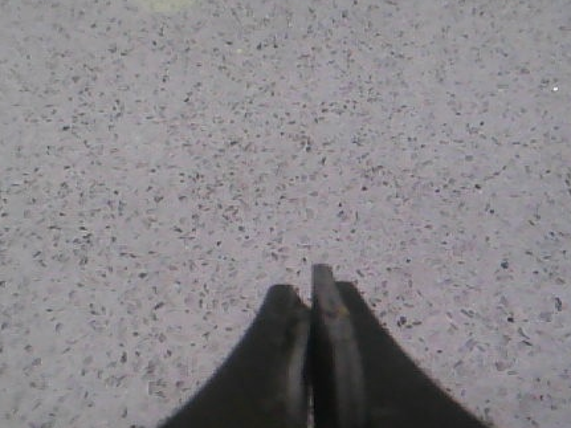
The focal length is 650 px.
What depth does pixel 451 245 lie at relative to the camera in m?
0.217

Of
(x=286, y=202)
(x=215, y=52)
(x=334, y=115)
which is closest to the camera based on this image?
(x=286, y=202)

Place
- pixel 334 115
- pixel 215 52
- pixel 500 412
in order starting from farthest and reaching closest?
pixel 215 52 → pixel 334 115 → pixel 500 412

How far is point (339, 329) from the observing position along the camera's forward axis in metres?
0.100

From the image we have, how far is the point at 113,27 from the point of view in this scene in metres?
0.299

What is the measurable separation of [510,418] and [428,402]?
119mm

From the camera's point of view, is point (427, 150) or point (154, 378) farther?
point (427, 150)

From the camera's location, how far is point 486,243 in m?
0.217

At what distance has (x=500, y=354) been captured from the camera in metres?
0.194

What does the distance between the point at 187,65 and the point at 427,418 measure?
23.1 centimetres

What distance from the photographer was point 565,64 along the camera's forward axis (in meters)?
0.265

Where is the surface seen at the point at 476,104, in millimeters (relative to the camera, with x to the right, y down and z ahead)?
(76, -44, 255)

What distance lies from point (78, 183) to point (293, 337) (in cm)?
16.6

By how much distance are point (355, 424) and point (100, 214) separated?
0.174 meters

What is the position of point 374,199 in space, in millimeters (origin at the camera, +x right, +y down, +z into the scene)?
(32, -5, 230)

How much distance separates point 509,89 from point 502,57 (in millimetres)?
20

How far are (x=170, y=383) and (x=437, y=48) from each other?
0.176 meters

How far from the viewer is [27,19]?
1.004 ft

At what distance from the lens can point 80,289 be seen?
0.217 meters

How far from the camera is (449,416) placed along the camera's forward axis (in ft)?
0.247

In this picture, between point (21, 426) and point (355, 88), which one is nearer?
point (21, 426)

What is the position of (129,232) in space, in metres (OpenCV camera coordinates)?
(-0.054, 0.006, 0.229)

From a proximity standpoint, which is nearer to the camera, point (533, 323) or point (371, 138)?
point (533, 323)
